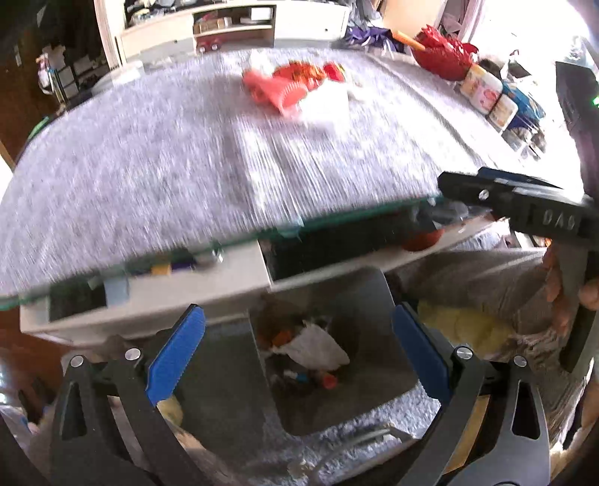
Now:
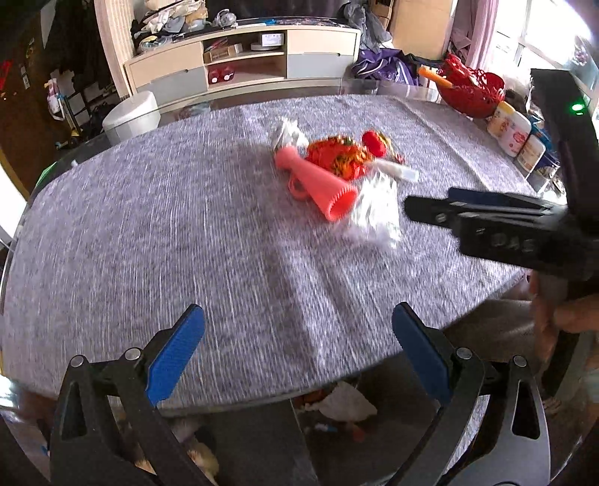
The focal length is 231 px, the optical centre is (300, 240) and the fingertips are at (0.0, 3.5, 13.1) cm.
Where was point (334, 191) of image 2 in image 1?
[284, 87]
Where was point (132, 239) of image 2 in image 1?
[115, 142]
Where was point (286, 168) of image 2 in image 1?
[252, 85]
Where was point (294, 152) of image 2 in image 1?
[260, 73]
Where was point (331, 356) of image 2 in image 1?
[270, 202]
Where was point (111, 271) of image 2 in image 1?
[92, 167]
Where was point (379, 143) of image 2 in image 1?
[336, 71]
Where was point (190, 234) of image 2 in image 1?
[164, 130]
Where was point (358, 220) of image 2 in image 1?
[307, 112]
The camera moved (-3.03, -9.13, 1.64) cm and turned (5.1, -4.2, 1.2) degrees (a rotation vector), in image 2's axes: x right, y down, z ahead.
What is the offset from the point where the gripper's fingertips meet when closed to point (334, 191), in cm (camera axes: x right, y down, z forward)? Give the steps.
In image 1: (284, 87)
Lens distortion: too large to triangulate
Estimated depth ≈ 18.2 cm
Right of the camera ≈ 2.8 cm
Down from the camera ≈ -4.0 cm
From the fingertips = (right, down, depth) - fingertips = (2.8, -4.0, 18.2) - (0.0, 3.5, 13.1) = (2.8, -7.5, 5.1) cm
Between the fingers? no
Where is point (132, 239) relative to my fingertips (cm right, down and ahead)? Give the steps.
In image 1: (115, 142)
Lens distortion: too large to triangulate
Estimated depth ≈ 18.9 cm
Right of the camera ≈ -17.0 cm
Down from the camera ≈ -0.1 cm
From the fingertips = (right, down, depth) - fingertips = (-17.0, -0.1, 18.9) - (0.0, 3.5, 13.1) = (-17.0, -3.6, 5.8) cm
Between the fingers? no
